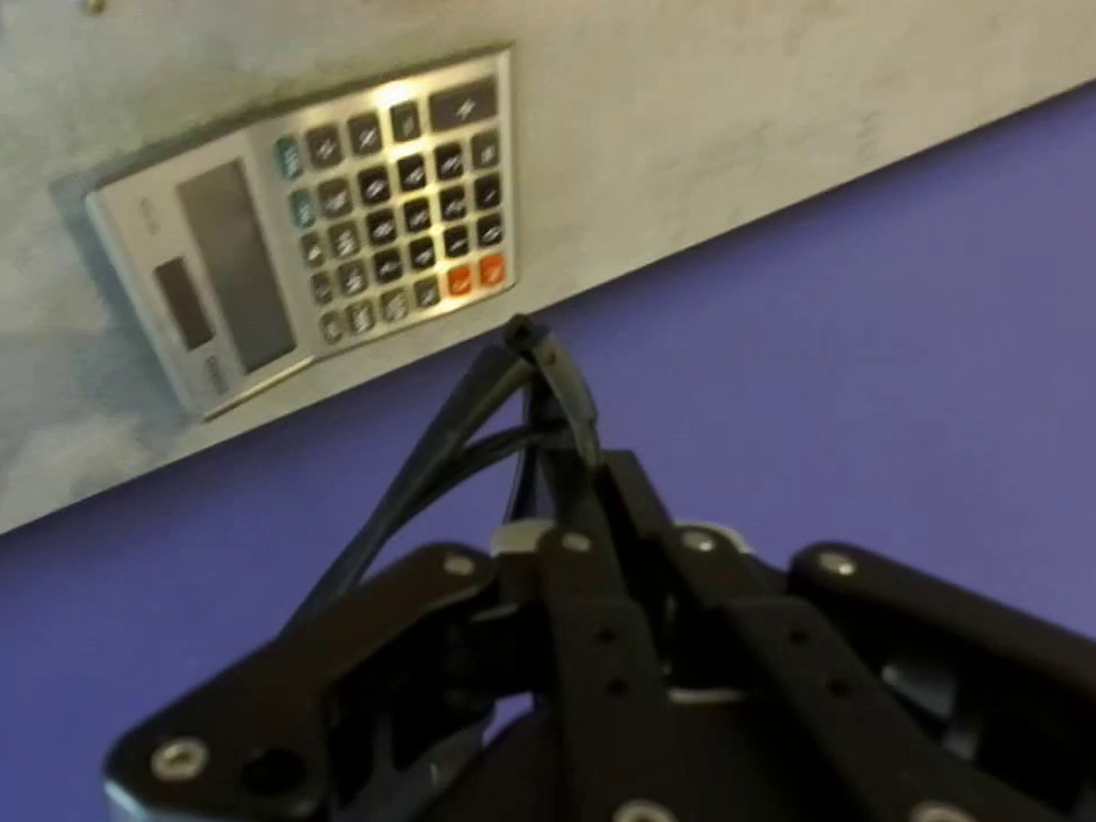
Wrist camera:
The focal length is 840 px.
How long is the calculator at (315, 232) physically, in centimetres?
14.4
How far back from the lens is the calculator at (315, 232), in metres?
0.292
